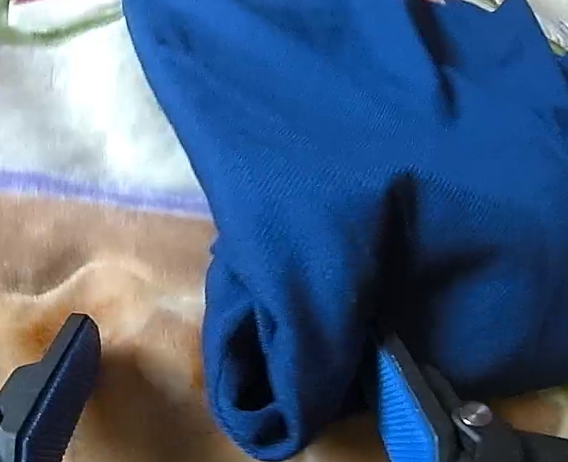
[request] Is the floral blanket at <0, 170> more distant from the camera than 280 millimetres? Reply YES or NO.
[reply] NO
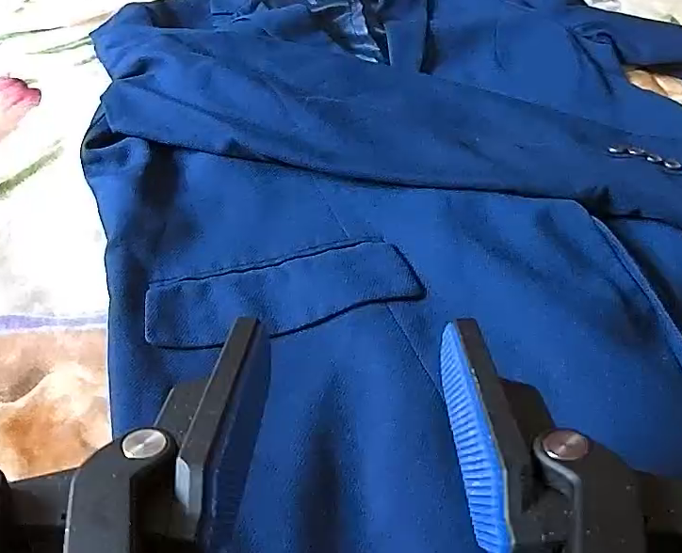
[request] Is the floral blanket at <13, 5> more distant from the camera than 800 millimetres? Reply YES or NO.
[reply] NO
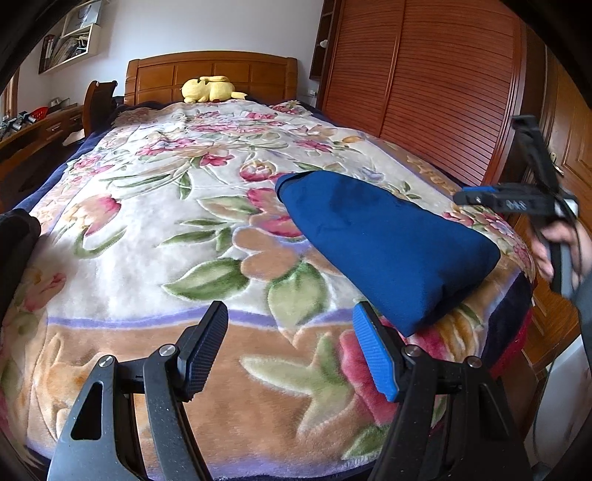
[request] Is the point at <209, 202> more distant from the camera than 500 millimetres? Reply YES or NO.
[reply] NO
